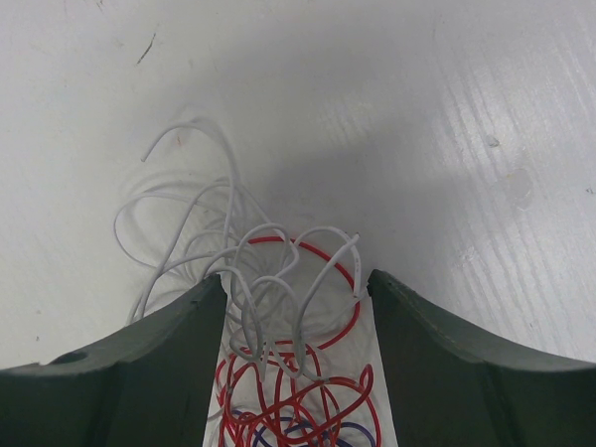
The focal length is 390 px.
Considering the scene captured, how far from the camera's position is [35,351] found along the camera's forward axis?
8.31 inches

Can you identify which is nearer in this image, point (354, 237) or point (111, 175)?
point (354, 237)

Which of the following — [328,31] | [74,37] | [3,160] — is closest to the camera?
[328,31]

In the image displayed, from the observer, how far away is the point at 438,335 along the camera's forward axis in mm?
84

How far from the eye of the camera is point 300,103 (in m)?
0.144

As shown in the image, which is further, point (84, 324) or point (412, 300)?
point (84, 324)

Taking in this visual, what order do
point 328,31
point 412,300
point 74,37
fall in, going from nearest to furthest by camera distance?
point 412,300 < point 328,31 < point 74,37

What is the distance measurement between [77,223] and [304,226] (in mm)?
110

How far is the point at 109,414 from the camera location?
0.059 meters

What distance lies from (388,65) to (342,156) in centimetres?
3.5

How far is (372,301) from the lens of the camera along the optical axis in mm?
147

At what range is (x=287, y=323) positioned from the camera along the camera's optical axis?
159 mm

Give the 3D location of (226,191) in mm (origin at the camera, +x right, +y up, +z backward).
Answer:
(-29, 13, -160)

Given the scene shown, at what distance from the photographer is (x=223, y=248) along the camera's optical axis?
0.164 metres

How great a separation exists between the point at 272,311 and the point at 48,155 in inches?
4.96

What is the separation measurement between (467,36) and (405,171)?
1.85 inches

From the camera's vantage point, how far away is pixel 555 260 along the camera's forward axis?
0.134 m

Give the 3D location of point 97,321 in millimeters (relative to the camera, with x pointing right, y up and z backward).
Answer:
(-101, -50, -194)

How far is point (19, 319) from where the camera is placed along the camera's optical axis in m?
0.208

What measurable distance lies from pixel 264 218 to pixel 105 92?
0.086 metres

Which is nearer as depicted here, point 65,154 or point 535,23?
point 535,23

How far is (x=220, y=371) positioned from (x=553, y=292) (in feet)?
0.454

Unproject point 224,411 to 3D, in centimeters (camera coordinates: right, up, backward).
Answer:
(-3.4, -8.7, -17.6)
